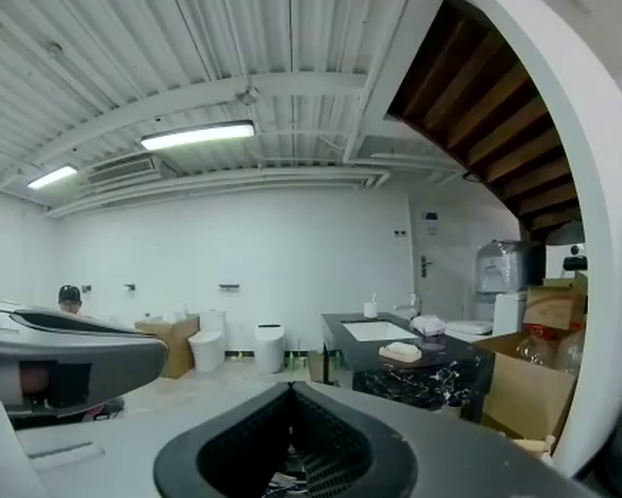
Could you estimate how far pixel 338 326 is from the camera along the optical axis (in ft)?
3.718

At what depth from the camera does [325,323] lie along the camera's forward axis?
124.2 centimetres

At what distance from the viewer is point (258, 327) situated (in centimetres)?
273.4

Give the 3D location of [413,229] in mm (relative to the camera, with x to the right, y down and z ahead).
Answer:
(1669, -350, 3421)

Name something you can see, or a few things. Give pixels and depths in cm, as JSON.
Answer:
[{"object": "soap", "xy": [403, 351], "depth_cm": 62.7}]

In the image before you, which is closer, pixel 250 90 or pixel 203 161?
pixel 250 90

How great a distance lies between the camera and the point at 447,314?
324.7cm

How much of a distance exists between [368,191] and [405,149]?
33.96 inches

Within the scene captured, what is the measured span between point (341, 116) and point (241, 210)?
1920 millimetres

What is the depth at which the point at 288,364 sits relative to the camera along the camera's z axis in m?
2.602

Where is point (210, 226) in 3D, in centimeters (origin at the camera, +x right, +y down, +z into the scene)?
(-155.5, -38.3, 315.7)

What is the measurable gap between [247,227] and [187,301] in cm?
149.0

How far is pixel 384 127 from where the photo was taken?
2211mm

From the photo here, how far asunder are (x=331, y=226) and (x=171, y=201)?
264.9cm

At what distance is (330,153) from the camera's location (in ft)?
10.271

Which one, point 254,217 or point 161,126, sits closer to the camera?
point 161,126

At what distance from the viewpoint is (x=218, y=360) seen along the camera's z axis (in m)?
2.469
